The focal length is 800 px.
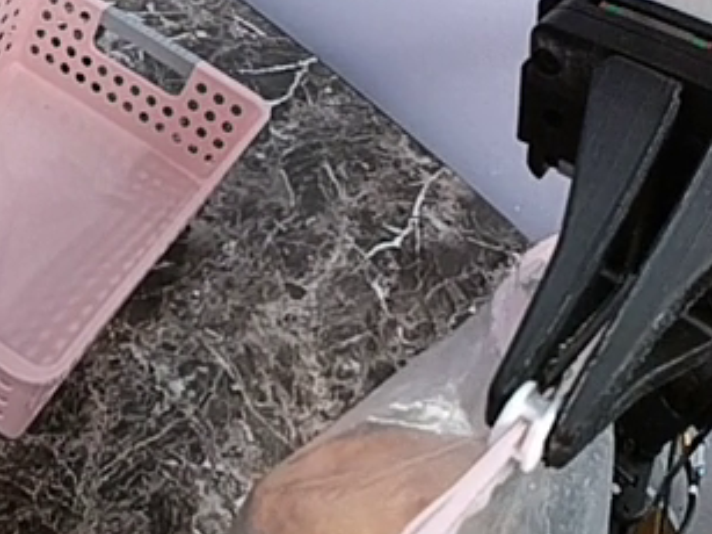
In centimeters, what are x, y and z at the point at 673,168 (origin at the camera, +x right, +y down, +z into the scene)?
(7.3, -2.3, 17.3)

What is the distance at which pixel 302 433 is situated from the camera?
1.598 ft

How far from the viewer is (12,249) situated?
456 millimetres

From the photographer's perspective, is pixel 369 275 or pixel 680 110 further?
pixel 369 275

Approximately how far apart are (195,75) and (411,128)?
374 mm

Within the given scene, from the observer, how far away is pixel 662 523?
60.6 centimetres

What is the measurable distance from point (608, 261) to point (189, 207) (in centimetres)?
31.5

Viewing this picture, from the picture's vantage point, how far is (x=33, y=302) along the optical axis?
0.440 metres

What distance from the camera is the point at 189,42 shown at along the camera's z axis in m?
0.708

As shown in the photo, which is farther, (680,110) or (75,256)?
(75,256)

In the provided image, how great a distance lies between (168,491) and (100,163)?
0.249 m

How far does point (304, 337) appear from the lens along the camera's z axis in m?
0.543

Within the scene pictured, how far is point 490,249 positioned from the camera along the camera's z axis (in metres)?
0.738

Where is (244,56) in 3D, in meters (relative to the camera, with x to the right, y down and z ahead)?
(-0.104, -0.201, 0.738)

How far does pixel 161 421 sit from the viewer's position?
438 millimetres

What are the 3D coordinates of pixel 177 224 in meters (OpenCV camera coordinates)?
(-0.096, -0.023, 0.423)

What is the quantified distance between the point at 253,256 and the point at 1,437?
0.781 ft

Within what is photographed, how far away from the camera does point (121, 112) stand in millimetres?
567

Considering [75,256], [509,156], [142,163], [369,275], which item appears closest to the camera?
[75,256]

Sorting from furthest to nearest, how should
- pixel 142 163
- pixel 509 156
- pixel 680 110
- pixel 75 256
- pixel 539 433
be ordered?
pixel 509 156, pixel 142 163, pixel 75 256, pixel 680 110, pixel 539 433

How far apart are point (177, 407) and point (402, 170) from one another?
1.216 ft

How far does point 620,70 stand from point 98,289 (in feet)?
1.243

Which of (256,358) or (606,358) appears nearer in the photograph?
(606,358)
